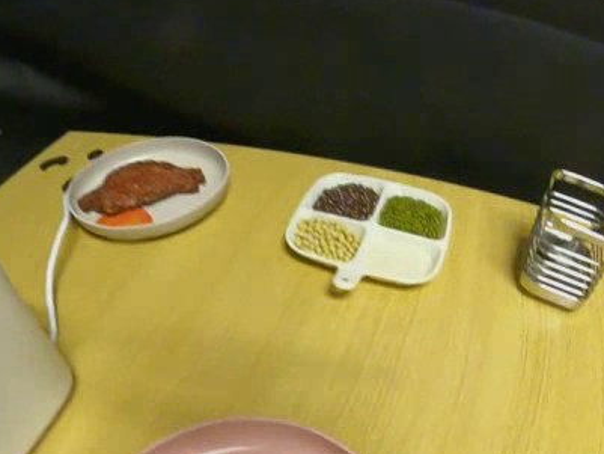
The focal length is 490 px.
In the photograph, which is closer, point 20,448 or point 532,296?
point 20,448

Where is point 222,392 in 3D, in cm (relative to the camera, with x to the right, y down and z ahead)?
(-6.0, 15.0, 36.6)

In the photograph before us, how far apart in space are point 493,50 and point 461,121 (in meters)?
0.12

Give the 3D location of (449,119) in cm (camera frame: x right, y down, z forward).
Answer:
(18.7, -15.4, 58.3)

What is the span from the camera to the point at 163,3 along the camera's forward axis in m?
0.57

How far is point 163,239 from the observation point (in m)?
0.53

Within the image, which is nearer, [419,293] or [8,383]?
[8,383]

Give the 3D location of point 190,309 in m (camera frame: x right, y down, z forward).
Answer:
(-0.102, 0.087, 0.440)

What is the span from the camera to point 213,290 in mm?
461

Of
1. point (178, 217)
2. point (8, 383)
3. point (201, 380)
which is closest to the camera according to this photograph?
point (8, 383)

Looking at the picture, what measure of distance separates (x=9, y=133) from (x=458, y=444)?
3.058ft

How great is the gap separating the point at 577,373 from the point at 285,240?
32.7cm

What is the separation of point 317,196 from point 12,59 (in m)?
0.59

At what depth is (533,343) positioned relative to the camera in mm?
401

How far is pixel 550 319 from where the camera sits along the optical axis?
423 millimetres

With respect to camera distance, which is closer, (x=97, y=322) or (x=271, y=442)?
(x=271, y=442)

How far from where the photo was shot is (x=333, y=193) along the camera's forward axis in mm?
557

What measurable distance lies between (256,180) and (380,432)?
0.38 metres

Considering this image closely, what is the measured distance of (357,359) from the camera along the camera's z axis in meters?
0.39

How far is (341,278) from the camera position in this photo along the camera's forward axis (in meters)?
0.44

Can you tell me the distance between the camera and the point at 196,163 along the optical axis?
0.63 meters

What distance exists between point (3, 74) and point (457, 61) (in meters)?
0.72

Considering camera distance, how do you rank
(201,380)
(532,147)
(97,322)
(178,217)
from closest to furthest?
(201,380)
(97,322)
(178,217)
(532,147)
